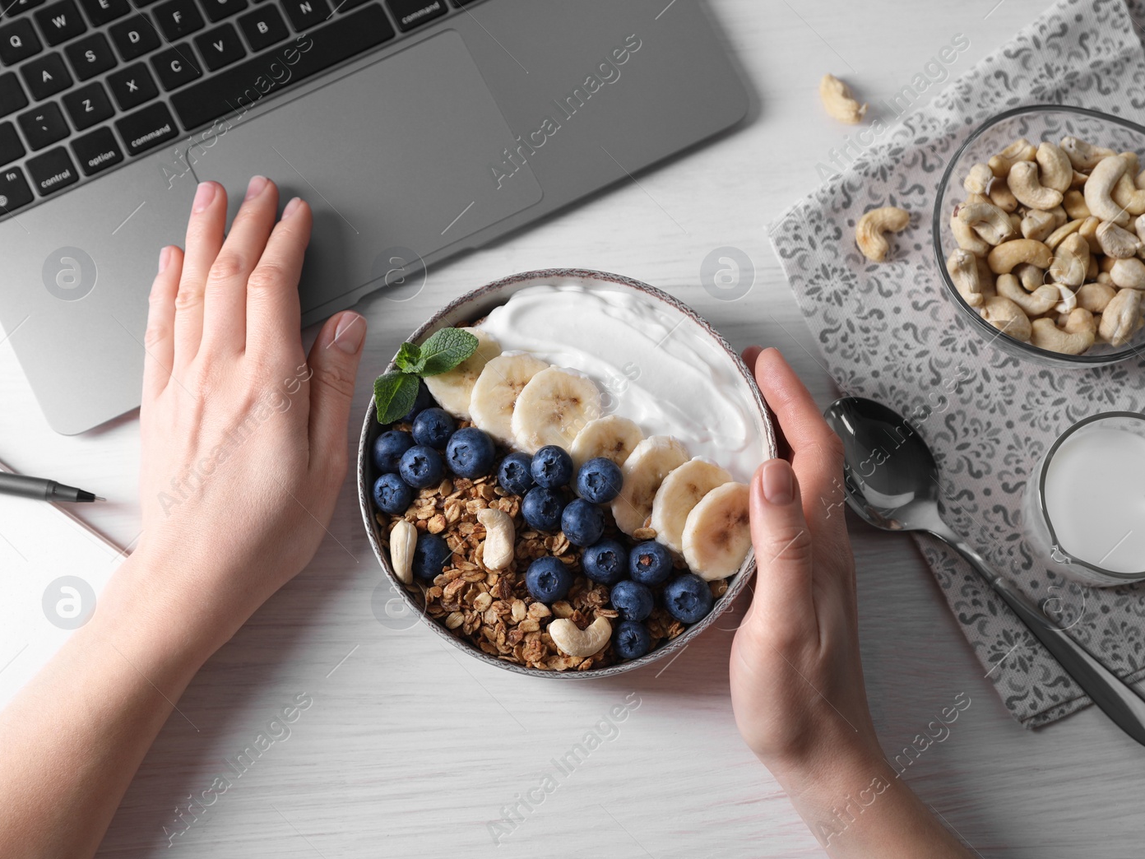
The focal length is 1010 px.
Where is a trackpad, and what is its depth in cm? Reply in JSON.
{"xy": [381, 164], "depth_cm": 40.9}
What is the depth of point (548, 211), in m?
0.418
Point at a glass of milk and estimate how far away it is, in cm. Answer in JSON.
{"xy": [1116, 500], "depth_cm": 40.9}
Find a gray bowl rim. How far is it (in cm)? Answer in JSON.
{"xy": [442, 320], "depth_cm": 38.0}
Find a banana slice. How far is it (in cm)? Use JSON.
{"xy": [718, 532], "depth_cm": 35.7}
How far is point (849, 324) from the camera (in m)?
0.423
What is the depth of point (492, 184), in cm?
41.2
